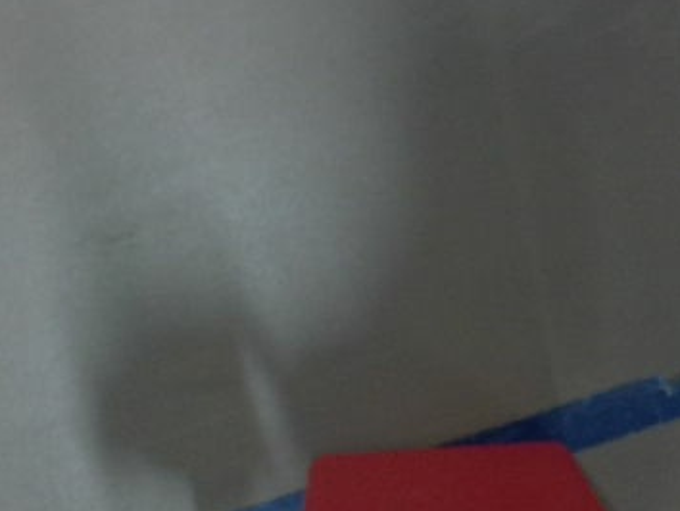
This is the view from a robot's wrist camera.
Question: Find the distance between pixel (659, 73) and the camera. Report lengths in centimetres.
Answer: 15.6 cm

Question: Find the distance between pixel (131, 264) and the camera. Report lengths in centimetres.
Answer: 16.3 cm

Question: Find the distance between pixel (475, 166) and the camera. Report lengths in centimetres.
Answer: 15.9 cm

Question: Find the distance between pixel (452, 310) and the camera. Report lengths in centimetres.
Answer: 16.4 cm

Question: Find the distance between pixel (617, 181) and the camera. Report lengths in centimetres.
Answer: 15.9 cm

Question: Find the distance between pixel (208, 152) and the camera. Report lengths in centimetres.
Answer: 16.0 cm

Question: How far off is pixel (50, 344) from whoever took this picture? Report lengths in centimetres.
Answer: 16.6 cm

